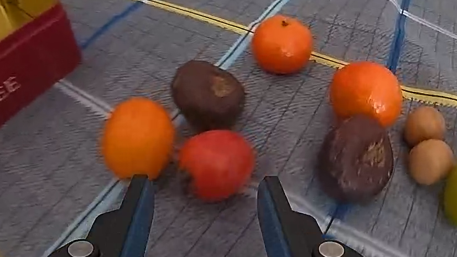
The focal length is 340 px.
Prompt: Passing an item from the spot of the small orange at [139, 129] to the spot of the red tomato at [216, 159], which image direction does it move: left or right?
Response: Right.

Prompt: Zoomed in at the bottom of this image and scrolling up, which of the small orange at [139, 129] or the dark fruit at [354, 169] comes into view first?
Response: The dark fruit.

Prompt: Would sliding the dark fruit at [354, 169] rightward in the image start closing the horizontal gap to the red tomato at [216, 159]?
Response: No.

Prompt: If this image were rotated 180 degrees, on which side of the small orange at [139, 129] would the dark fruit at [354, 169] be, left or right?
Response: Left.

